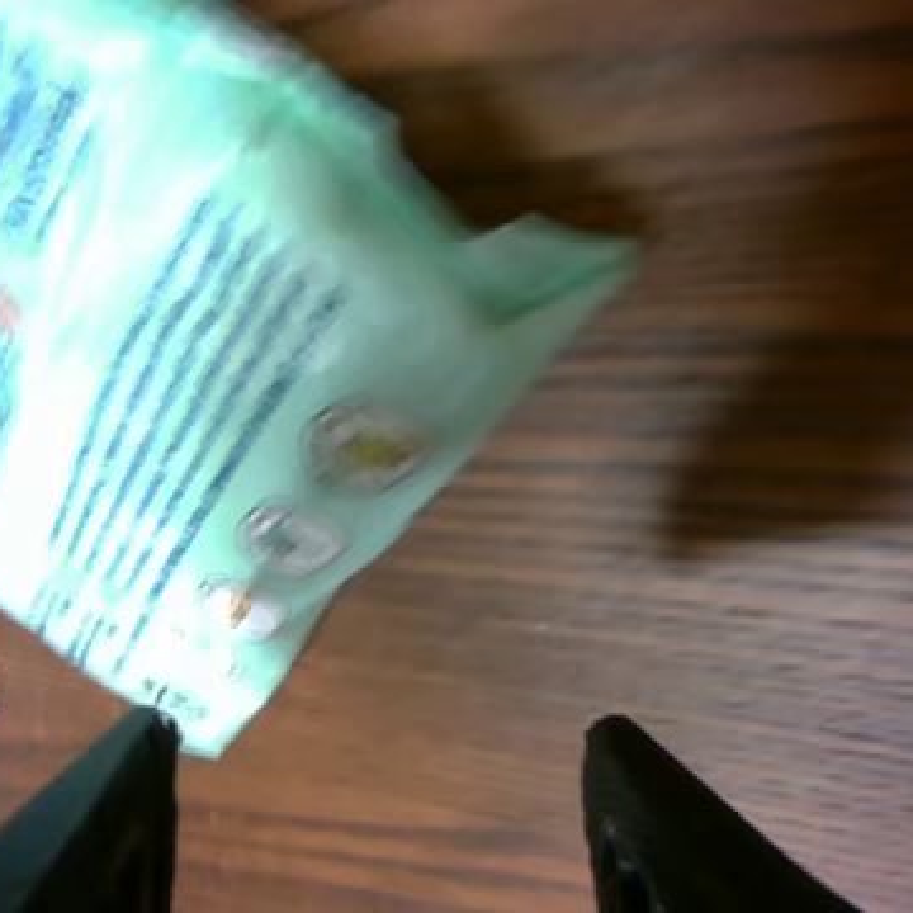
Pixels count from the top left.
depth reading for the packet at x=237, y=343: 8.1 centimetres
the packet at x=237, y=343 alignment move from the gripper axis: Left by 1.6 centimetres; up by 4.7 centimetres
